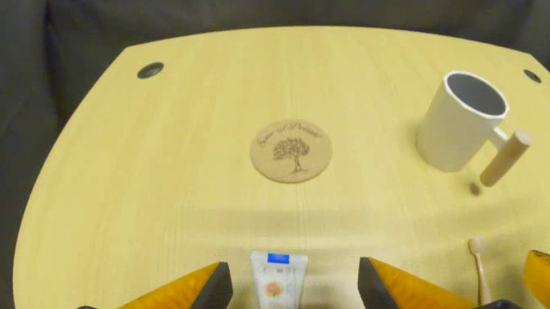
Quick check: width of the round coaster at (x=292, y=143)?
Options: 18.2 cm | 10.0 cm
10.0 cm
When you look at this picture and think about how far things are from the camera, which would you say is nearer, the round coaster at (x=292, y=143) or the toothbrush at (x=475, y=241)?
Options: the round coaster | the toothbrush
the toothbrush
